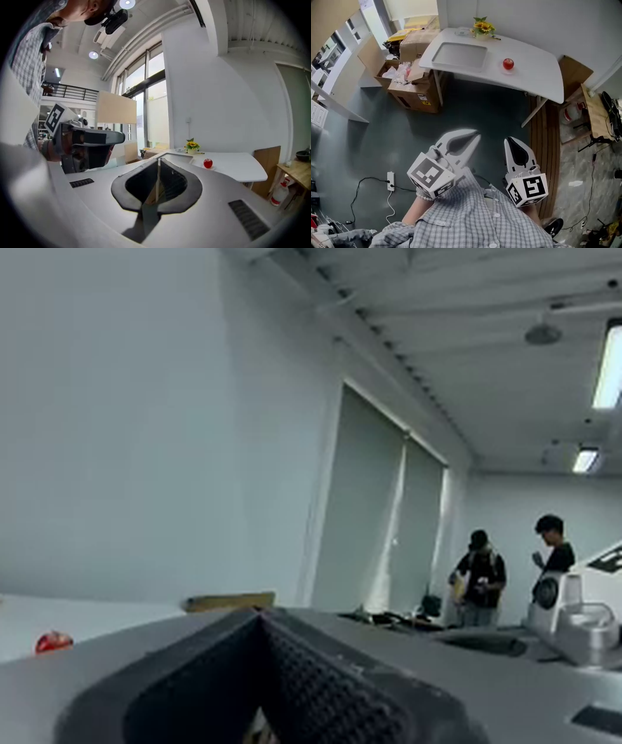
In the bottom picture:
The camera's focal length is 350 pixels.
Input: Give the depth of the spot at [253, 641] relative to the camera. (in inches) Leave out the unit.
Output: 4.2
Input: Checking: how far is the spot at [53, 251] from the spot at [156, 279] (inches)? Leave out the unit.
Output: 16.8
Input: the spot at [156, 279] vs the spot at [545, 442], which is further away
Output: spot at [545, 442]
Input: I'd like the distance from the camera to the spot at [53, 251]. (in inches) Leave out the unit.
Output: 32.1
